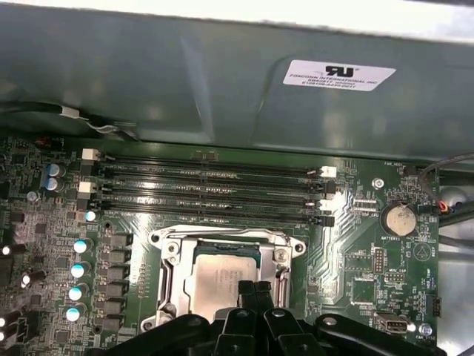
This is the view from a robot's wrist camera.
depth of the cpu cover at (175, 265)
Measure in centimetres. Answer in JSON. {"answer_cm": 18.5}
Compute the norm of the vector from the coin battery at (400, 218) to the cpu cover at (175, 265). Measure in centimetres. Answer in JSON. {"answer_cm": 14.9}
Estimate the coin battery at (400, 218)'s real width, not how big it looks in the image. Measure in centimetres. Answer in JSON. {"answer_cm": 2.3}
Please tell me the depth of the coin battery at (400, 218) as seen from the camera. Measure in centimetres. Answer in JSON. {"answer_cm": 19.2}
